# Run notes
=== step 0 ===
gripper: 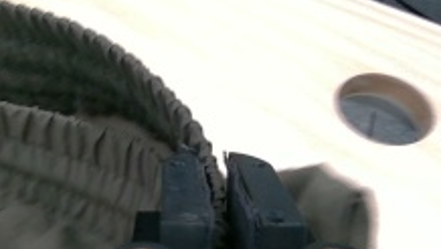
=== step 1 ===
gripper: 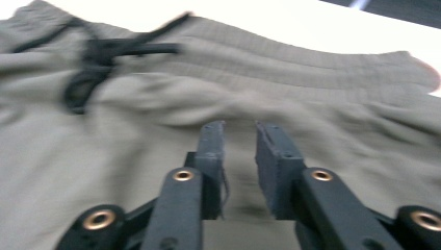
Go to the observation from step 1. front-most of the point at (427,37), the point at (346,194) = The point at (346,194).
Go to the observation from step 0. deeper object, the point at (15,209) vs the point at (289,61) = The point at (289,61).
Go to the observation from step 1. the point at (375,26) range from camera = 22.8 cm.
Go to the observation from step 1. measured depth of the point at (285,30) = 22.7 cm.
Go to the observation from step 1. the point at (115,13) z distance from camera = 25.1 cm.
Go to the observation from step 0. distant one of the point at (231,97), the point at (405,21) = The point at (405,21).
